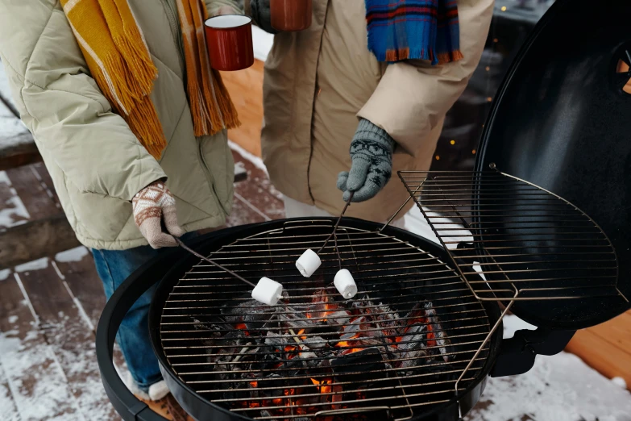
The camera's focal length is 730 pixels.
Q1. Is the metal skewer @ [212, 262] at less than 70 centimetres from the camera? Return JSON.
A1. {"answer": false}

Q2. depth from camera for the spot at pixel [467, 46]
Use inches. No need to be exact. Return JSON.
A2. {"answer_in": 54}

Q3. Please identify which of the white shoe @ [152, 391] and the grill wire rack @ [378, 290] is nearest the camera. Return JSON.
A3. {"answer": "grill wire rack"}

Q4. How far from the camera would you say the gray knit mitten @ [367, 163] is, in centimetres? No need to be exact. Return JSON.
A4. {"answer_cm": 133}

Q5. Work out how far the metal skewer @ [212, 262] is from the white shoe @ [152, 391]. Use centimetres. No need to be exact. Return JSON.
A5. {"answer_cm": 69}

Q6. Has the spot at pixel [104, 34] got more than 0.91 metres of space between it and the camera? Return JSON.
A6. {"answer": true}

